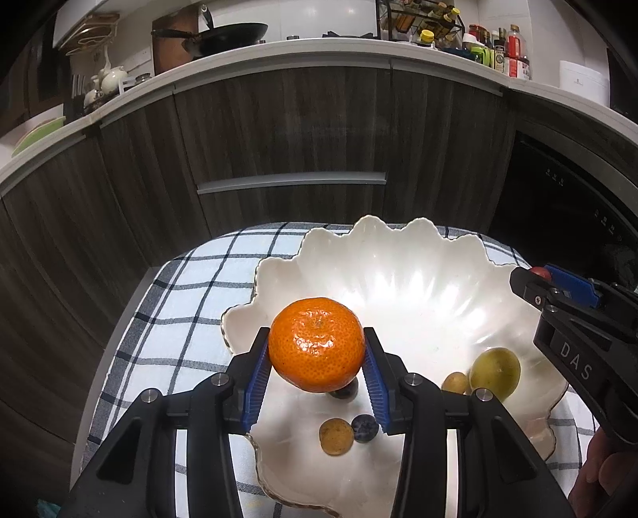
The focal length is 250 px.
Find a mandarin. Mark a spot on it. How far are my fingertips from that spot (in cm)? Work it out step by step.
Where the fingertips would meet: pixel (315, 335), depth ≈ 13.1 cm
Mandarin: pixel (316, 344), depth ≈ 9.2 cm
Ahead = object depth - fingertip depth = 9.2 - 13.1 = -3.9 cm
Right of the fingertips ≈ 0.0 cm
Down from the fingertips ≈ -0.6 cm
Distance = √(ahead² + right² + down²) = √((-3.9)² + 0.0² + (-0.6)²) = 3.9 cm
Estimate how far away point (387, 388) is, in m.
0.071
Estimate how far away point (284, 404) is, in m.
0.166
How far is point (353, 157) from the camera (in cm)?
62.3
